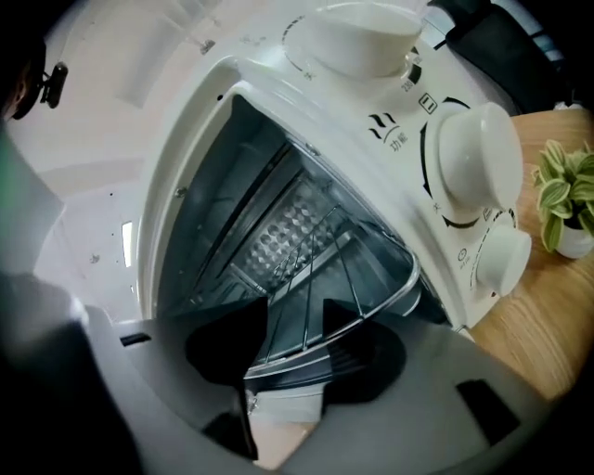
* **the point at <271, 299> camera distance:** 346 mm
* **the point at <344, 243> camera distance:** 259 mm
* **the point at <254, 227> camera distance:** 269 mm
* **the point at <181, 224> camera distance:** 81 mm
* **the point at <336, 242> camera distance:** 275 mm
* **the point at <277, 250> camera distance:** 334 mm
